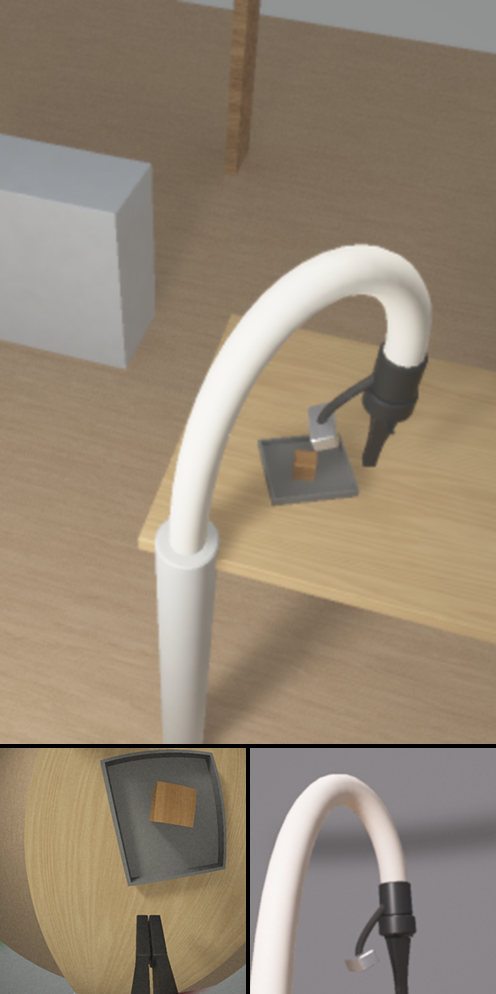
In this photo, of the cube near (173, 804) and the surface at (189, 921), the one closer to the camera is the cube near (173, 804).
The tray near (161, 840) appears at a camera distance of five inches.
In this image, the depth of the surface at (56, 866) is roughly six inches.
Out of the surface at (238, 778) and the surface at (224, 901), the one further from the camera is the surface at (224, 901).
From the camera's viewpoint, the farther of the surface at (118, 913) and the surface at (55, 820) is the surface at (118, 913).
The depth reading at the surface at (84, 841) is five inches.
